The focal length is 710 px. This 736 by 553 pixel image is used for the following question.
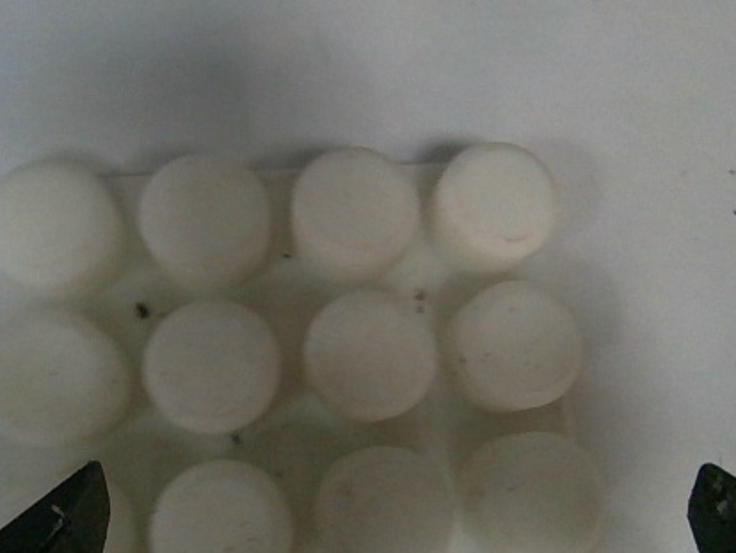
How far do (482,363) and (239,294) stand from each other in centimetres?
5.3

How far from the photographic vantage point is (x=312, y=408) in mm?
143

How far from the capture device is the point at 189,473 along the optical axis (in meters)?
0.125

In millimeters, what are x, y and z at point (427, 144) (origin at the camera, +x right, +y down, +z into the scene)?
(15, -34, 186)

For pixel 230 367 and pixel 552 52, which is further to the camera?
pixel 552 52

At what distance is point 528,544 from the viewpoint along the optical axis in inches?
5.21

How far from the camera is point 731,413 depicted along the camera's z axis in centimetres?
16.9

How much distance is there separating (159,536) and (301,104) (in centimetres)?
11.3

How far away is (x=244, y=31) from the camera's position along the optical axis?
0.189m

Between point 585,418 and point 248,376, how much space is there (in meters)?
0.081

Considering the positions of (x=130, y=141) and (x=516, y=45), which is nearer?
(x=130, y=141)

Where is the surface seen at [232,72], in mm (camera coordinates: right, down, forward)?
(-35, -53, 185)

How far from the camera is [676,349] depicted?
0.562 ft

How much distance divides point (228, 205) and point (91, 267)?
0.031 meters

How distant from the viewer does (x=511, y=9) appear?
201 millimetres

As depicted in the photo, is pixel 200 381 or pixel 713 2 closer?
pixel 200 381

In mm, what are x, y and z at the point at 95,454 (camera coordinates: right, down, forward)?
(-55, 36, 137)

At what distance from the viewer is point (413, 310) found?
0.148 meters

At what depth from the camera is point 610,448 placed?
163mm

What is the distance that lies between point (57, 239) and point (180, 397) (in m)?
0.042

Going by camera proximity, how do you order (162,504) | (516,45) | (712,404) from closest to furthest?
1. (162,504)
2. (712,404)
3. (516,45)

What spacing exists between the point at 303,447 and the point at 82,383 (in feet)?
0.147

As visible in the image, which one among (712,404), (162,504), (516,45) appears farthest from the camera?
(516,45)
